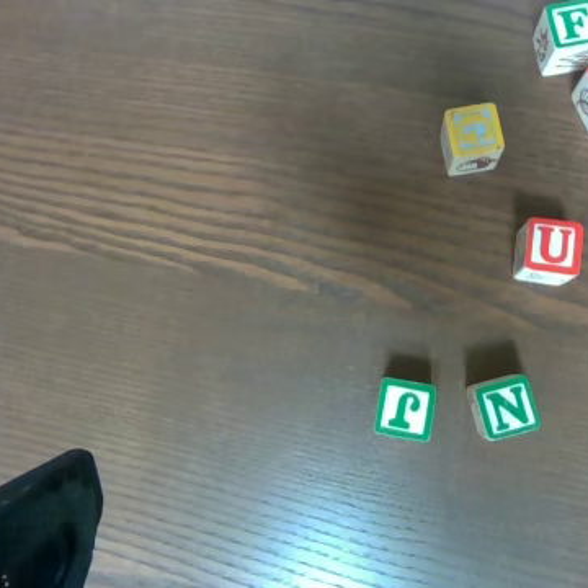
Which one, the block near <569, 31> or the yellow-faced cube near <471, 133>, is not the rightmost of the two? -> the yellow-faced cube
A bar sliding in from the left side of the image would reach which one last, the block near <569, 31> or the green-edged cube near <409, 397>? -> the block
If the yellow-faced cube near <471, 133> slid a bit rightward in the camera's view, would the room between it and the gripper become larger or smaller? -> larger
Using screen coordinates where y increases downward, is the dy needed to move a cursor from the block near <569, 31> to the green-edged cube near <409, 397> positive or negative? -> positive
